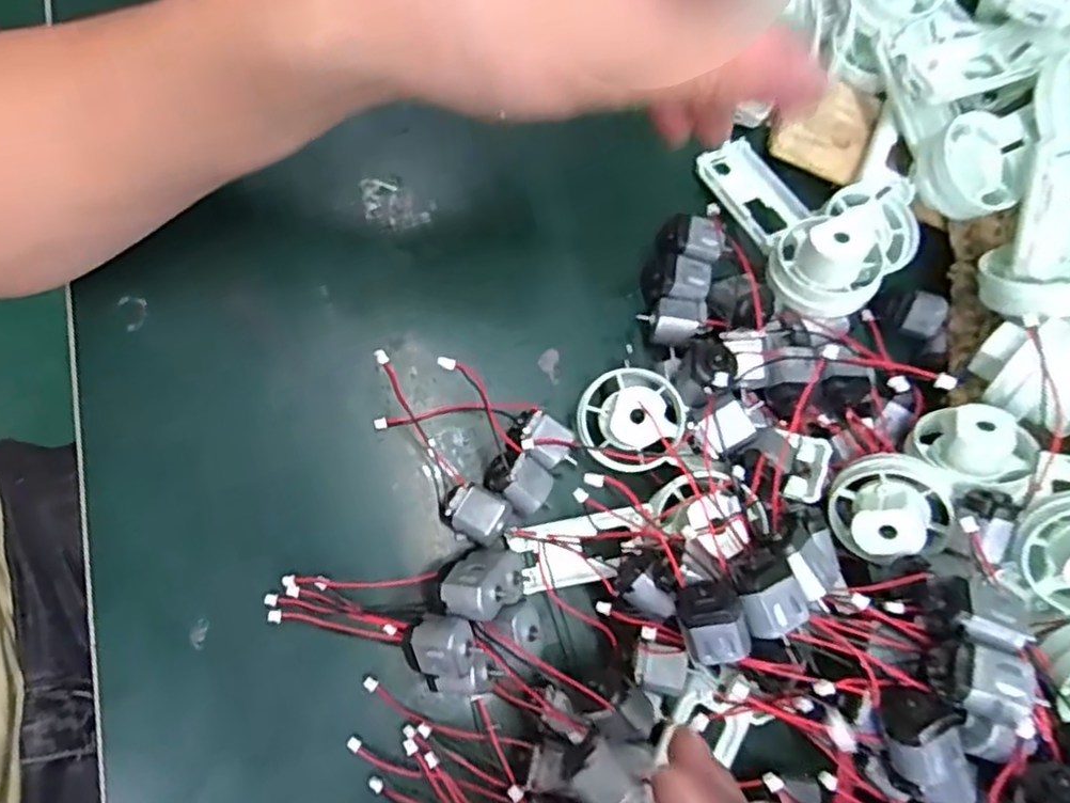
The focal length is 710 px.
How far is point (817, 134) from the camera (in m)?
0.312
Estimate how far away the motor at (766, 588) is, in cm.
22.7
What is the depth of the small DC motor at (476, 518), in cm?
27.6
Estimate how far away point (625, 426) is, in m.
0.263
